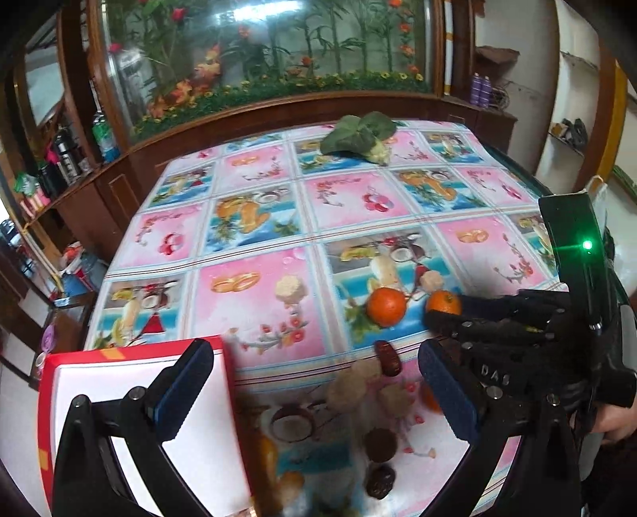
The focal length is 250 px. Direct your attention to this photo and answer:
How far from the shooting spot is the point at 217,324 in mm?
217

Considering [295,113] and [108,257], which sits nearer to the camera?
[295,113]

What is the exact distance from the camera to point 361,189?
342 millimetres

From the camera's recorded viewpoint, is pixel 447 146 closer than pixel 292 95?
Yes

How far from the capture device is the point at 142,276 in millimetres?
259

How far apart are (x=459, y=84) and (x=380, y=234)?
160.1 centimetres

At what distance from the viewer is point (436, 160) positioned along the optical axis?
406 mm

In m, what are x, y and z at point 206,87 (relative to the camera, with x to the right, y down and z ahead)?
(-0.539, -0.890, 0.866)

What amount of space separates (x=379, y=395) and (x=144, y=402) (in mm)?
149

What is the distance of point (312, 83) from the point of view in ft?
3.211

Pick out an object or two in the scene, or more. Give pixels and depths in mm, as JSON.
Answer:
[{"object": "red date", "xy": [388, 358], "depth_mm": 171}]

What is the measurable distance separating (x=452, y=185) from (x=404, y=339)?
0.292m

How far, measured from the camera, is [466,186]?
1.121ft

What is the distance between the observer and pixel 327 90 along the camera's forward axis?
1005 millimetres

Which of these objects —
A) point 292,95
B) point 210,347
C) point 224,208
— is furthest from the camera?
point 292,95

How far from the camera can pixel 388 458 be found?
0.395 feet

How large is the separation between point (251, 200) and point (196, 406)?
283 mm

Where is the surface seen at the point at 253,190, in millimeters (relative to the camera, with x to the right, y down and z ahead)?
(-98, -124, 365)
